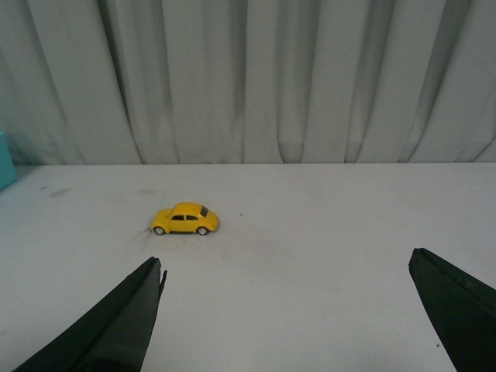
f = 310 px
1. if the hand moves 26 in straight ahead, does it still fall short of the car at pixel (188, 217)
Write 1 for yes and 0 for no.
0
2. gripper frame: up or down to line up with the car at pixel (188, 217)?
down
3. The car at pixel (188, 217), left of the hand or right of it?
left
